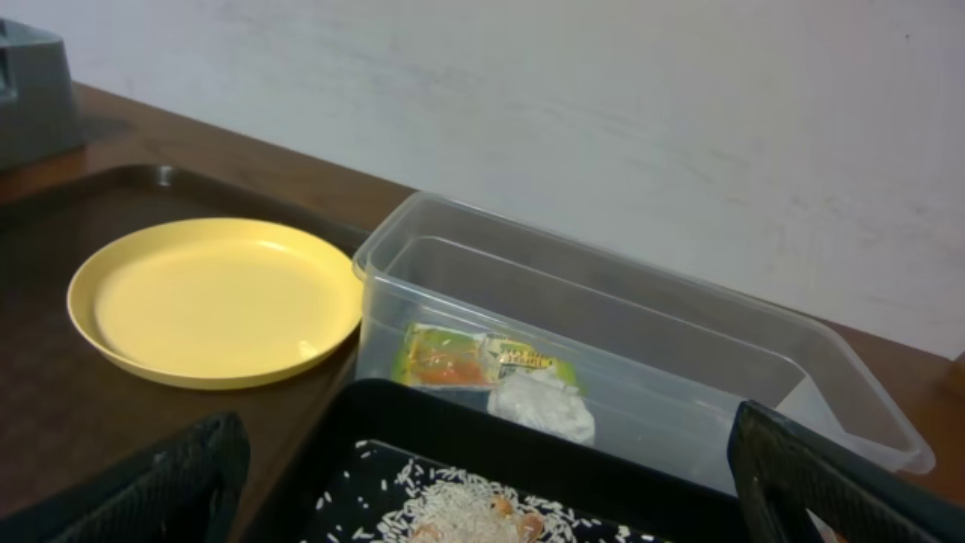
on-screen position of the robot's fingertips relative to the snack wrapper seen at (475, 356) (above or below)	below
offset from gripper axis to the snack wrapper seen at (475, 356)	left by 0.3 centimetres; down by 9.4 centimetres
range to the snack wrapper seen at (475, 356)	28.7 centimetres
